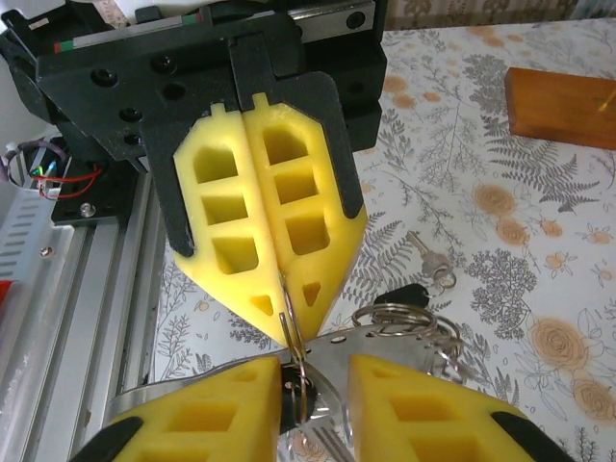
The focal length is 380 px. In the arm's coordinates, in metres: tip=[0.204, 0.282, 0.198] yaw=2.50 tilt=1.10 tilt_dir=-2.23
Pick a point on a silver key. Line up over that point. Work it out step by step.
Silver key: at (426, 257)
Spot straight below the gripper: (314, 381)
Offset right in the image ≈ 0.108 m
Offset up in the image ≈ 0.157 m
Image right, in the arm's axes = (cos(yaw), sin(yaw)) = (cos(2.50), sin(2.50)) = (-0.801, 0.598)
Image up, in the arm's axes = (-sin(yaw), cos(yaw)) = (-0.598, -0.801)
Move = offset right · image right + offset up · image up = 0.108 · (-0.801, 0.598) + 0.157 · (-0.598, -0.801) = (-0.180, -0.061) m
Goal = tip + move = (0.204, 0.282) + (-0.180, -0.061) = (0.024, 0.221) m
Length of the move = √((-0.180)² + (-0.061)²) = 0.190 m
Already lined up (within 0.02 m)? 0.190 ≥ 0.02, so no
